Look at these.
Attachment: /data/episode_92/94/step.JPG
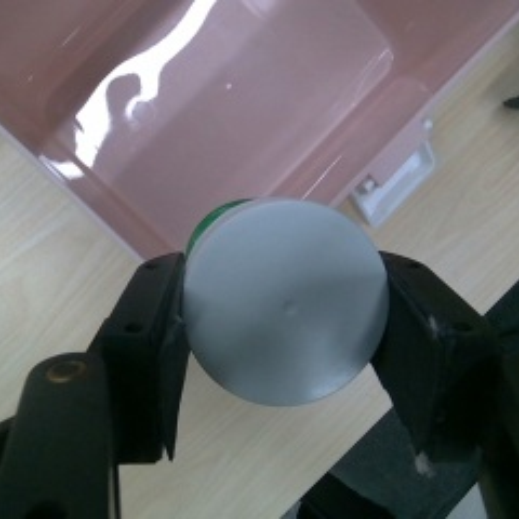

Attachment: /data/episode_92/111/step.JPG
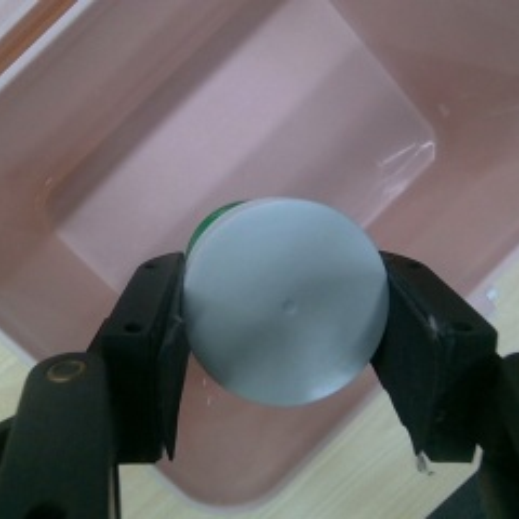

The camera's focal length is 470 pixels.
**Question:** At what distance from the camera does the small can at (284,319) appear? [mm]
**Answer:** 89mm.

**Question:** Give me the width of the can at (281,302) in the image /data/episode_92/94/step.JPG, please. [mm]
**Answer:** 39mm.

